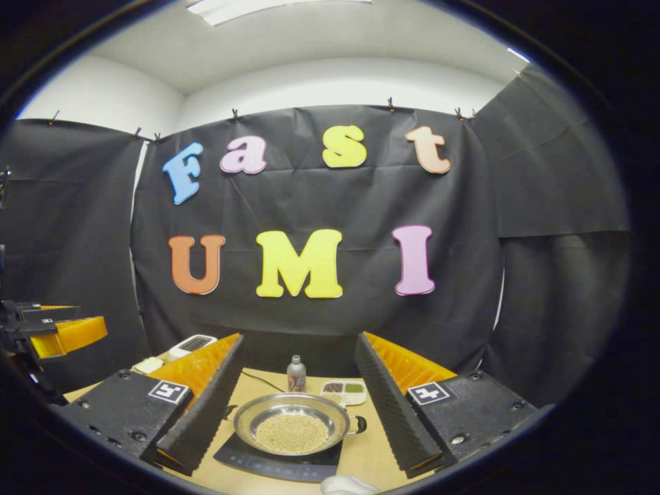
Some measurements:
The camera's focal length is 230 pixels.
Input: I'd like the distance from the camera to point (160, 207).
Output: Somewhere near 90.4 centimetres.
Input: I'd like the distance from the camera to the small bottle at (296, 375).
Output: Somewhere near 58.5 centimetres.
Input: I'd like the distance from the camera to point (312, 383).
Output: Somewhere near 69.1 centimetres.
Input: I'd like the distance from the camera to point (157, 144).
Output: Somewhere near 97.2 centimetres.
